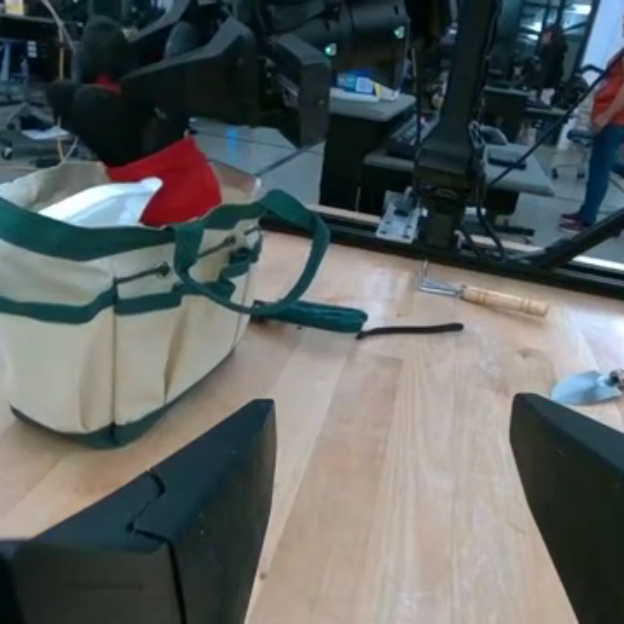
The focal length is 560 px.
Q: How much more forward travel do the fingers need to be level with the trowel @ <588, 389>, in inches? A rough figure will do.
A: 13 inches.
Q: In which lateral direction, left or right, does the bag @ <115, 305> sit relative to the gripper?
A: Left.
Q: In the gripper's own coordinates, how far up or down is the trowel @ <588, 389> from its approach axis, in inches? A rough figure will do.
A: 7 inches down.
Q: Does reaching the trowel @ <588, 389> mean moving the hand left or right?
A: Right.
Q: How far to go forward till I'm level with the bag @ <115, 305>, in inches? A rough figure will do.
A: 8 inches.
